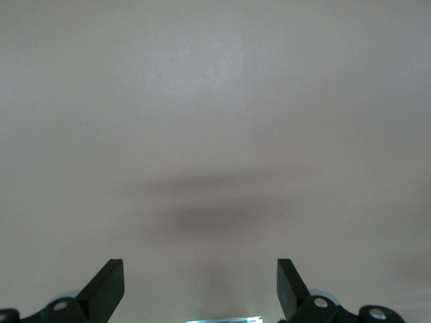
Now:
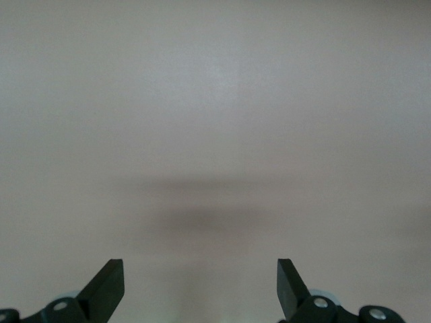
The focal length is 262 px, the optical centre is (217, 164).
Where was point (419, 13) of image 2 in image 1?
out of view
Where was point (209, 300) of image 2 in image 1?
[229, 289]
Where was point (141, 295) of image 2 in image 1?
[157, 292]
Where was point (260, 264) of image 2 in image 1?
[278, 246]
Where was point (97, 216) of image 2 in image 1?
[103, 215]
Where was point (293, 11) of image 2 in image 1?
out of view
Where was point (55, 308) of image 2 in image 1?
on the gripper
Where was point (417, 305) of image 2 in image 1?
out of view
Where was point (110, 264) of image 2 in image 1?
on the gripper
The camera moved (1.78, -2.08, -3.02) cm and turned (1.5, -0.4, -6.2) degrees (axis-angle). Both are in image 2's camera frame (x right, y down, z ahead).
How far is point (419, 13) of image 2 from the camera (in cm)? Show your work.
In image 1: out of view, so can't triangulate
Depth ≈ 54.2 cm
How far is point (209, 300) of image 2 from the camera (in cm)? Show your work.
In image 1: (229, 289)
Lens distortion: small
Without the rotation = (229, 289) rotated by (-1.5, 0.4, 6.2) degrees = (217, 298)
Disparity in x = 217 - 209 = 8 px, too small to triangulate
Depth ≈ 64.9 cm
